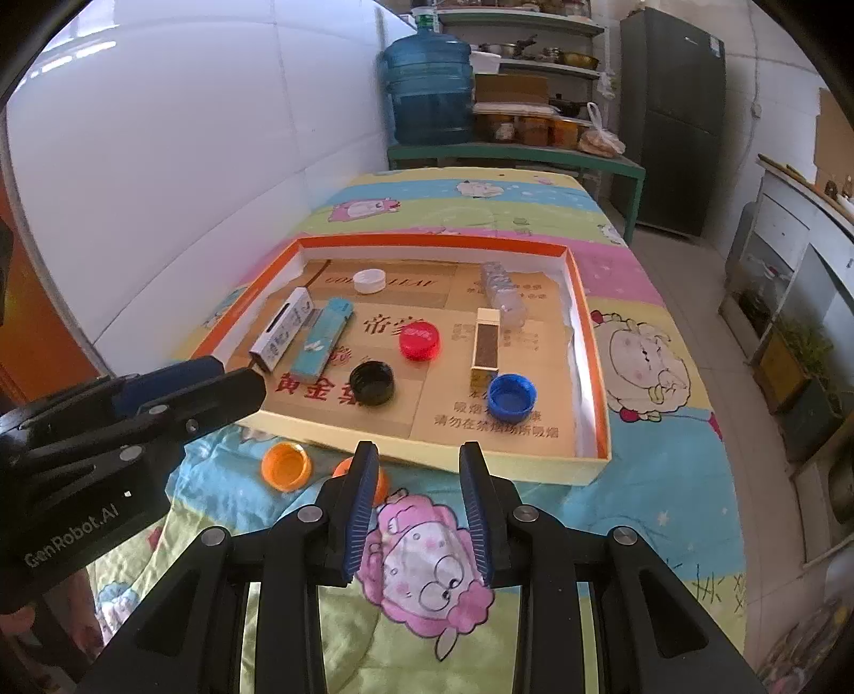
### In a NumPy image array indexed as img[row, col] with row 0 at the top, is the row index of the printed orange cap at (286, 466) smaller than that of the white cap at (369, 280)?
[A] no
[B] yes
[A] no

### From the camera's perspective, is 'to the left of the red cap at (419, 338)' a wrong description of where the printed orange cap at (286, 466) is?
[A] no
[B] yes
[A] no

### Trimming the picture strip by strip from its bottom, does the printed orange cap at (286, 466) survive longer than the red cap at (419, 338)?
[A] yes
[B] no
[B] no

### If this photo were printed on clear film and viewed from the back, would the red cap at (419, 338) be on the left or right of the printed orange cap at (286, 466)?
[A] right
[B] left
[B] left

